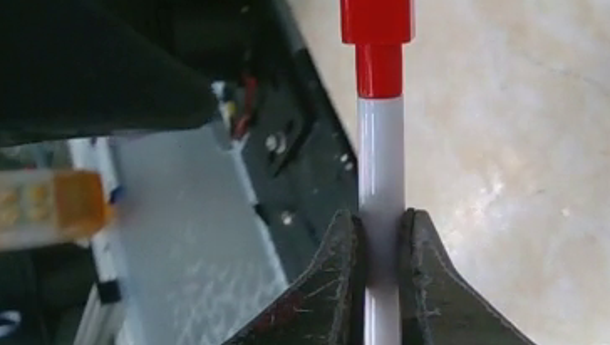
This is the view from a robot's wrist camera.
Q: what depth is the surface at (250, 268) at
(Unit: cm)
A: 54.7 centimetres.
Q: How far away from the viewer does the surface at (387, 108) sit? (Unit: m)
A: 0.137 metres.
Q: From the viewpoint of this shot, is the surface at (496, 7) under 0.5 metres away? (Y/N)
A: Y.
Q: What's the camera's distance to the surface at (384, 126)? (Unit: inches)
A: 5.4 inches.
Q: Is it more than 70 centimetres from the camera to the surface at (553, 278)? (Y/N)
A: N.
